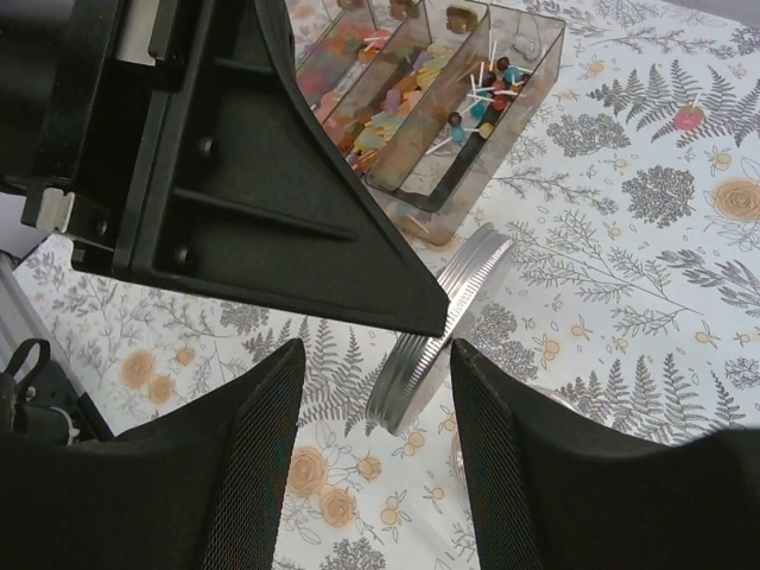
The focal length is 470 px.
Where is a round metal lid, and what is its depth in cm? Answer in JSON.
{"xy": [412, 374], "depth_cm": 13.6}
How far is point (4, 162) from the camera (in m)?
0.124
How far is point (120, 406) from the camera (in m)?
0.460
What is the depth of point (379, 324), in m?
0.132
